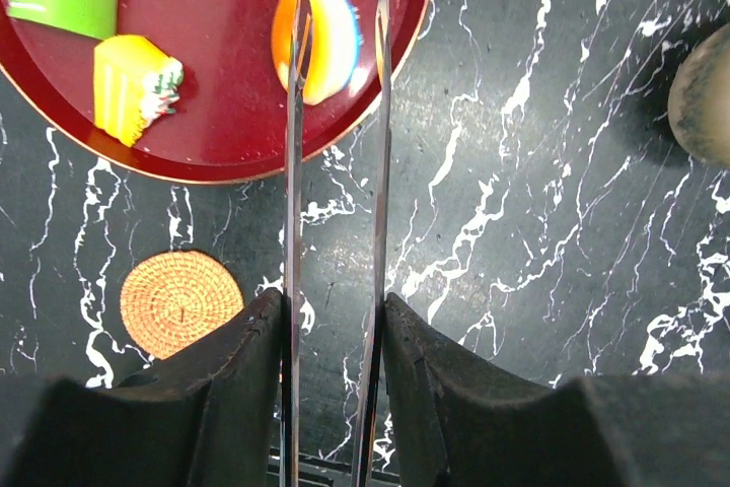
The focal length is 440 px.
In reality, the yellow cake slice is 51 mm wide.
